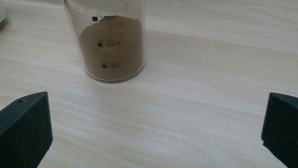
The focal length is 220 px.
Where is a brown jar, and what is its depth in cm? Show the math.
Pixel: (111, 38)
Edges: (72, 22), (144, 21)
Apparent size = √((144 - 72)² + (22 - 21)²) = 72 px
Real size ≈ 5.6 cm
Distance = focal length × real size / apparent size = 220 × 5.6 / 72 = 17.1 cm
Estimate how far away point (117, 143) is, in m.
0.161
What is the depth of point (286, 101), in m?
0.077
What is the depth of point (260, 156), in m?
0.151
